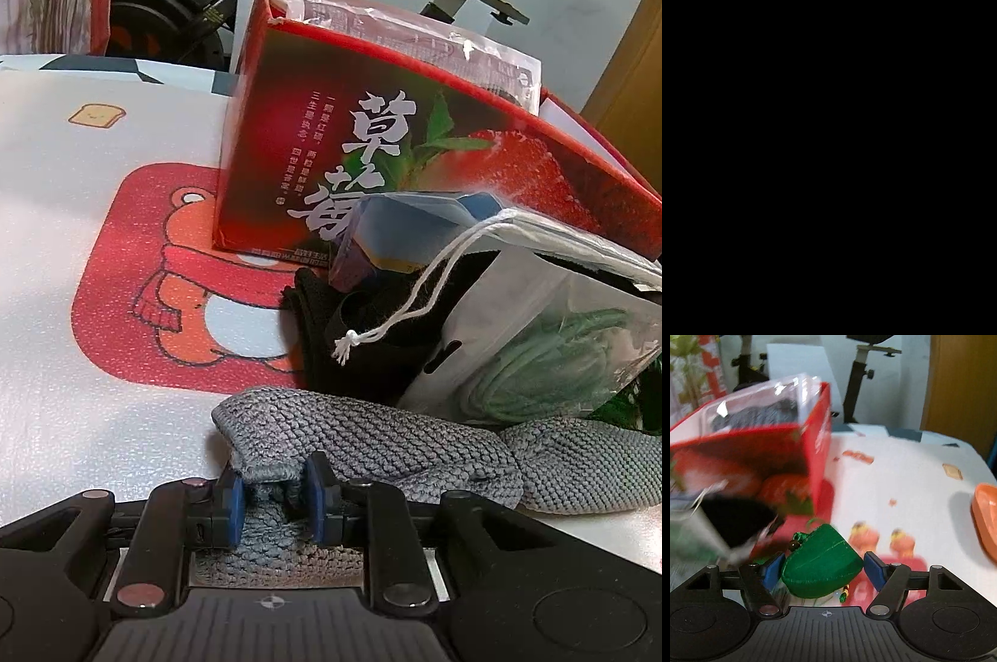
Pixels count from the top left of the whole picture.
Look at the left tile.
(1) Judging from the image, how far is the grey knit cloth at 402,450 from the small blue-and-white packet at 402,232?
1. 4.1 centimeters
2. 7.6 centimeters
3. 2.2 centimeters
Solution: 2
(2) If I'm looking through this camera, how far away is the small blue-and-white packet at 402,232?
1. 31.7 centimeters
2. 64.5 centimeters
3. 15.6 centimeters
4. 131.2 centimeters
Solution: 3
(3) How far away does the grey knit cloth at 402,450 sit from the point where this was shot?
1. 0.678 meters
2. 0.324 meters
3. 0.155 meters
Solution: 3
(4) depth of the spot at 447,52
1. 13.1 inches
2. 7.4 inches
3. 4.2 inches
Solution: 1
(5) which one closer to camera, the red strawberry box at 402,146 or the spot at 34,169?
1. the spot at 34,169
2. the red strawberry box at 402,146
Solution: 2
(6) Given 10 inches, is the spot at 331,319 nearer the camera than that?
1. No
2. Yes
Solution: 2
